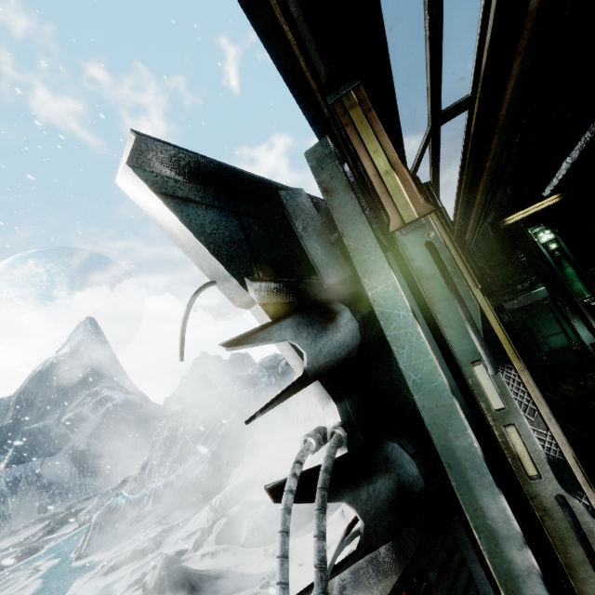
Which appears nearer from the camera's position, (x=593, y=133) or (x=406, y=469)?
(x=406, y=469)

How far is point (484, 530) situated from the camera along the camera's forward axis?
1.04 m

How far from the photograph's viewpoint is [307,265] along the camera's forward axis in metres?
1.84

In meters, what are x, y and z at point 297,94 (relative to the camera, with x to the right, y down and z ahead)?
(0.00, -0.85, 1.25)

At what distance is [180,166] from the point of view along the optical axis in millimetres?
1362

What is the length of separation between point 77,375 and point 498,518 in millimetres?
68820

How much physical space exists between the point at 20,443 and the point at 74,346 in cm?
2961

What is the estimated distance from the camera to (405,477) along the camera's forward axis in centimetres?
129

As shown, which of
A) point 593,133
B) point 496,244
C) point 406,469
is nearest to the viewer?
point 406,469

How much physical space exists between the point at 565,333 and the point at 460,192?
6107 mm

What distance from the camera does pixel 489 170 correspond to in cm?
441

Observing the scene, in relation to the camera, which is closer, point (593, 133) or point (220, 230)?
point (220, 230)

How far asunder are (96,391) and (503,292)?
57526mm

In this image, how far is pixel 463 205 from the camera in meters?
5.31

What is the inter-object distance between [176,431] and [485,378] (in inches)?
944

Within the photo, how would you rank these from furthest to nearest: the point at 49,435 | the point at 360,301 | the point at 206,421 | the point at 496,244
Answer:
the point at 49,435 → the point at 206,421 → the point at 496,244 → the point at 360,301

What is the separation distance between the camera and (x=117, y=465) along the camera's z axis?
116 ft

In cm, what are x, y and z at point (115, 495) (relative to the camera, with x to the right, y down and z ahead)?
(-745, 814, 1220)

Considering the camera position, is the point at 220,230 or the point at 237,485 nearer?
the point at 220,230

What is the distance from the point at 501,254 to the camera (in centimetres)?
878

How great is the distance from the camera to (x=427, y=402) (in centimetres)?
116

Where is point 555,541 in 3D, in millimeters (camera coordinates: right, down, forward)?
(857, 811, 989)

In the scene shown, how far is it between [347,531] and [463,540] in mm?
709
